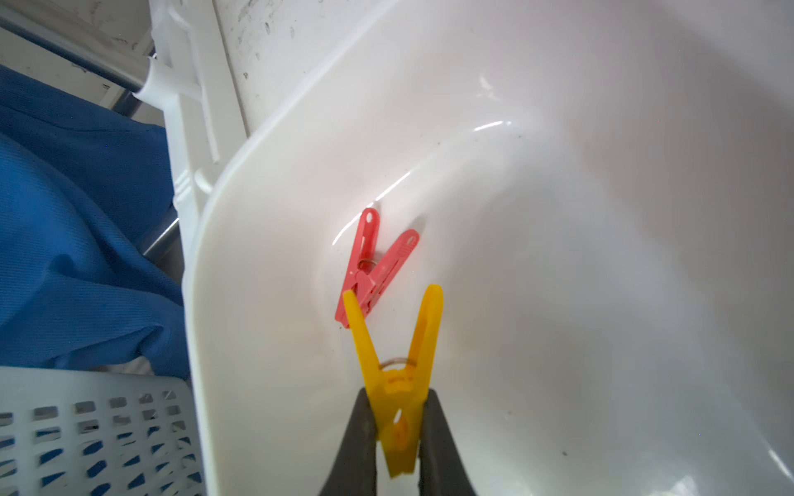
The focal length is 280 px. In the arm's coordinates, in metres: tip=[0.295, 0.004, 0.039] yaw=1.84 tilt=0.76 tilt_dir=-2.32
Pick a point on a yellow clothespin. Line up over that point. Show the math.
Yellow clothespin: at (397, 377)
Where the gripper would land: (434, 379)
Offset right in the image ≈ 0.003 m
Offset up in the image ≈ 0.011 m
Image right, in the arm's axes = (cos(yaw), sin(yaw)) = (cos(1.84), sin(1.84)) = (-0.266, 0.964)
Image up, in the arm's axes = (-sin(yaw), cos(yaw)) = (-0.964, -0.266)
Move = offset right × image right + offset up × image up = 0.003 × (-0.266, 0.964) + 0.011 × (-0.964, -0.266) = (-0.011, 0.000) m
Goal = tip + move = (0.295, 0.004) + (-0.011, 0.000) = (0.284, 0.004) m
Length of the move = √((-0.011)² + 0.000²) = 0.011 m
Lined up before the move (within 0.02 m)? 0.011 < 0.02, so yes
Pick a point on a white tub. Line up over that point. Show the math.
White tub: at (580, 193)
Where the gripper would land: (434, 379)
Offset right in the image ≈ 0.061 m
Offset up in the image ≈ 0.070 m
Image right, in the arm's axes = (cos(yaw), sin(yaw)) = (cos(1.84), sin(1.84)) = (-0.266, 0.964)
Image up, in the arm's axes = (-sin(yaw), cos(yaw)) = (-0.964, -0.266)
Move = offset right × image right + offset up × image up = 0.061 × (-0.266, 0.964) + 0.070 × (-0.964, -0.266) = (-0.084, 0.040) m
Goal = tip + move = (0.295, 0.004) + (-0.084, 0.040) = (0.211, 0.044) m
Length of the move = √((-0.084)² + 0.040²) = 0.093 m
Lined up before the move (within 0.02 m)? 0.093 ≥ 0.02, so no
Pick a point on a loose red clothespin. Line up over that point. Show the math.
Loose red clothespin: at (373, 265)
Where the gripper would land: (434, 379)
Offset right in the image ≈ -0.030 m
Offset up in the image ≈ 0.049 m
Image right, in the arm's axes = (cos(yaw), sin(yaw)) = (cos(1.84), sin(1.84)) = (-0.266, 0.964)
Image up, in the arm's axes = (-sin(yaw), cos(yaw)) = (-0.964, -0.266)
Move = offset right × image right + offset up × image up = -0.030 × (-0.266, 0.964) + 0.049 × (-0.964, -0.266) = (-0.039, -0.042) m
Goal = tip + move = (0.295, 0.004) + (-0.039, -0.042) = (0.256, -0.038) m
Length of the move = √((-0.039)² + (-0.042)²) = 0.057 m
Lined up before the move (within 0.02 m)? 0.057 ≥ 0.02, so no
